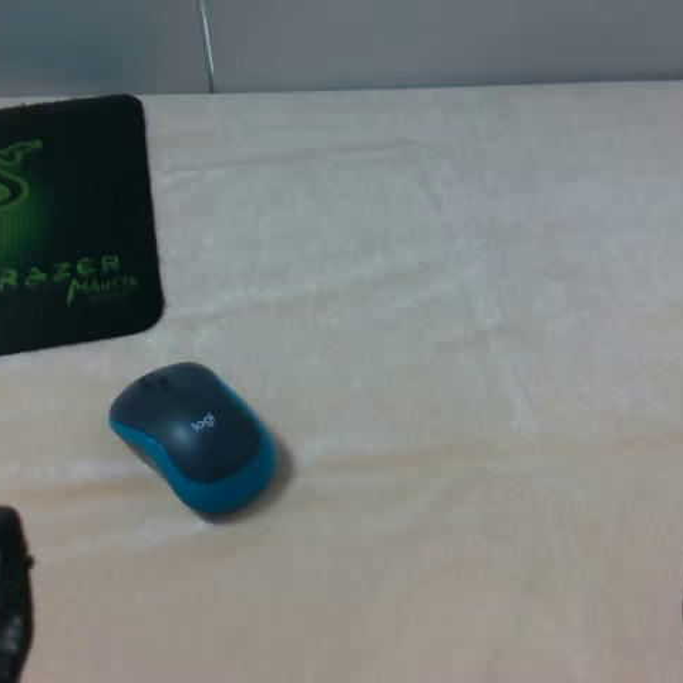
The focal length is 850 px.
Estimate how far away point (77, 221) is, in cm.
55.6
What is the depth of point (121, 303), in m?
0.505
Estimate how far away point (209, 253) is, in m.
0.534
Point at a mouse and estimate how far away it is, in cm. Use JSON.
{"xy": [179, 416], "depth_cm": 40.3}
